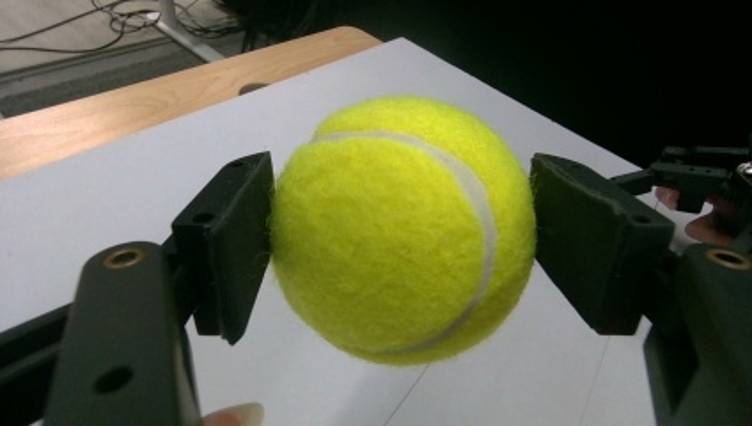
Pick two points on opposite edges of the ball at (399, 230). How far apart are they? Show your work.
True span ~ 6.7 cm
Opposite edges: (272, 230), (534, 230)
Apparent span = 534 - 272 = 262 px
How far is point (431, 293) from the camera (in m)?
0.09
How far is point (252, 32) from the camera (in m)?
1.96
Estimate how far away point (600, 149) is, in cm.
47.6
